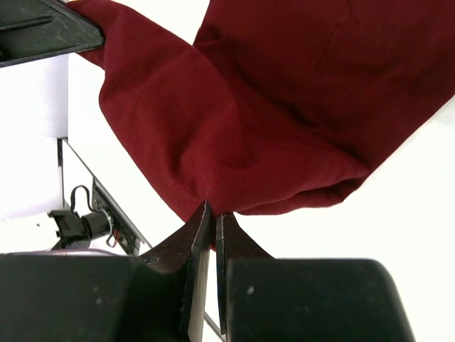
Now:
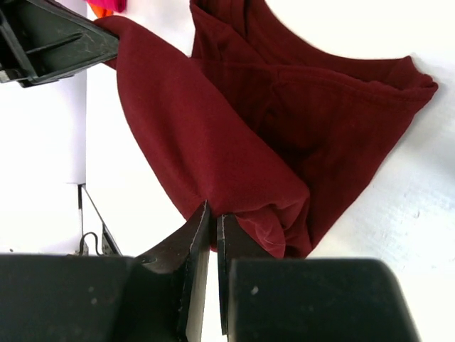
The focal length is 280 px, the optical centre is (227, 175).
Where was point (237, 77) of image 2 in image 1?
out of view
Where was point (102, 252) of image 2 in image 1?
[92, 208]
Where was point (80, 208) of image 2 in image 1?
[60, 165]
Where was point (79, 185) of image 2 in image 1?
[60, 139]
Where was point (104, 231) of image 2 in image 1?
[95, 186]
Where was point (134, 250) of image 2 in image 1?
[138, 198]
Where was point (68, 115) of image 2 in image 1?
hidden
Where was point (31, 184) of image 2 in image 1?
[3, 135]
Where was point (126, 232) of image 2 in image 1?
[128, 180]
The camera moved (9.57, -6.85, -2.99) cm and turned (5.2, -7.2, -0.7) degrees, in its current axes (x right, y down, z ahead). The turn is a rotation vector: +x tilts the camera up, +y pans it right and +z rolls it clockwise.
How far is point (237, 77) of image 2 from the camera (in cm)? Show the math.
Same point in image 1: out of view, so can't triangulate
Estimated depth ≈ 28.1 cm
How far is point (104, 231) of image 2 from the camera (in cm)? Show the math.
Same point in image 1: (95, 186)
Lens distortion: small
Without the rotation = (95, 186) rotated by (-5.2, 7.2, 0.7) degrees = (135, 209)
Parallax in x = 135 - 104 = 31 px
Pixels from centre = 135 - 227 = -92 px
Depth = (focal length × move right - pixels from centre × move ahead) / parallax = (280 × 9.57 - (-92) × (-2.99)) / 31 = (2679.6 - 275.08) / 31 = 2404.52 / 31 = 77.6 cm
